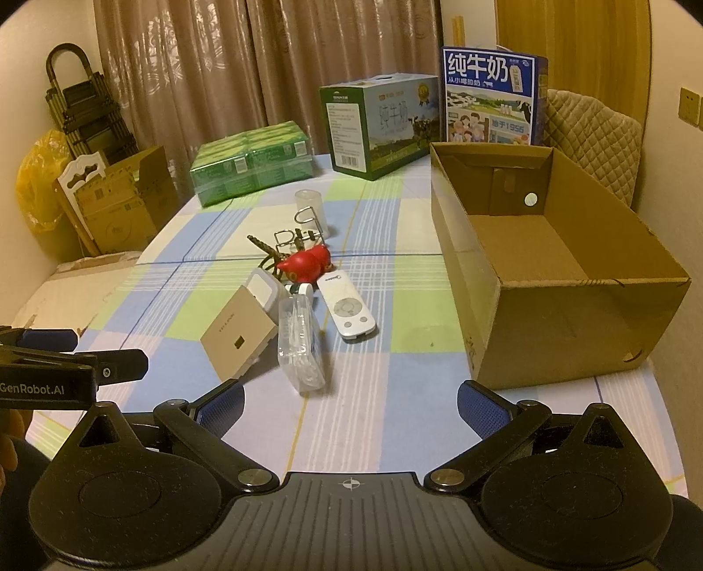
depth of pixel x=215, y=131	153.8 centimetres
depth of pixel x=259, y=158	63.4 centimetres
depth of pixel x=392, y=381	31.3 centimetres
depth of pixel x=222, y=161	61.5 centimetres
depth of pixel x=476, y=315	27.1 centimetres
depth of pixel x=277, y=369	33.8 centimetres
